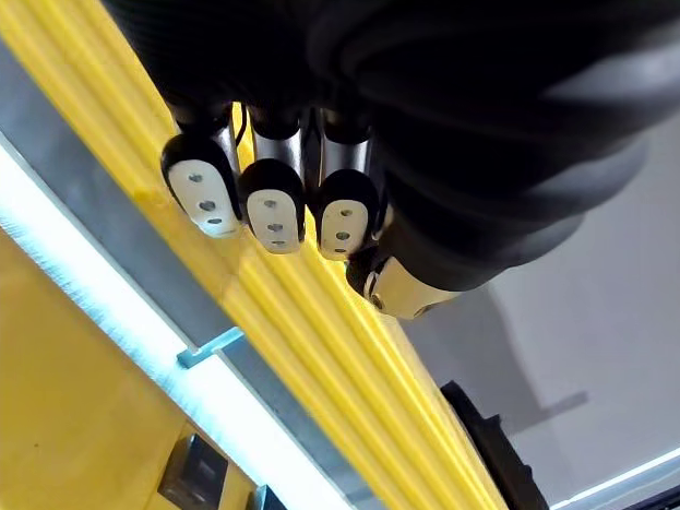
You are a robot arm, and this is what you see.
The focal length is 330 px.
- Roughly how far is the spot at pixel (259,257) from the spot at pixel (479,233) in the actual scene?
- 130 millimeters
- Camera-to-spot at pixel (198,214) range?
- 110 millimeters
- depth of the spot at pixel (479,233)
- 65 millimeters
- Depth of the spot at pixel (214,218) from the viewer?
- 113 millimeters
- What's nearer the camera in this picture, the spot at pixel (110,89) or the spot at pixel (337,157)?
- the spot at pixel (337,157)
- Compute the depth of the spot at pixel (259,257) in camera coordinates.
- 174 millimeters
